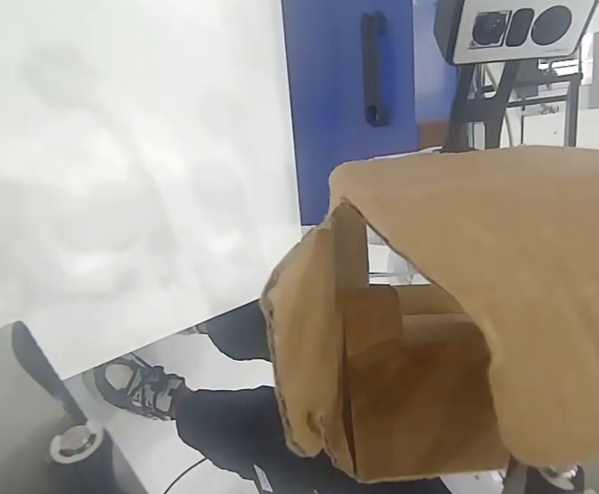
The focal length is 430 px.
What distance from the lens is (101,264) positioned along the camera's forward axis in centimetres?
34.9

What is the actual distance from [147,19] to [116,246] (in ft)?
0.661

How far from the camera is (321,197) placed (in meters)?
0.645

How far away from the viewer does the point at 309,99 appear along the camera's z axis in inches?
24.93

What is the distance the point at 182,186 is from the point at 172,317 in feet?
0.418

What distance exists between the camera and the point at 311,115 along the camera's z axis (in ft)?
2.080

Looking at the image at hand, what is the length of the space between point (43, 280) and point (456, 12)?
30.0 cm

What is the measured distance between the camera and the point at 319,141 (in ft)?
2.087

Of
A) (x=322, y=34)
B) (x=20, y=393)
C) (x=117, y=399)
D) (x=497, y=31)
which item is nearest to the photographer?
(x=20, y=393)

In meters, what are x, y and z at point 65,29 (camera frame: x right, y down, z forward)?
(-0.169, -0.156, 0.338)

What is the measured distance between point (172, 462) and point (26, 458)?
1.380m

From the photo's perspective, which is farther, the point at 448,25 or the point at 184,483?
the point at 184,483

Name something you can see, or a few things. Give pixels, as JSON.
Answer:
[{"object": "carton", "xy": [572, 299]}]

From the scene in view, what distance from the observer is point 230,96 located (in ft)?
1.663

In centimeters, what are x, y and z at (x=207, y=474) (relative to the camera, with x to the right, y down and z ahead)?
(-32.7, 78.5, 138.6)

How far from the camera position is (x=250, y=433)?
775mm

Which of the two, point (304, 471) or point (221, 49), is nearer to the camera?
point (221, 49)

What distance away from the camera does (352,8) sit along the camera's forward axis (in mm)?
619
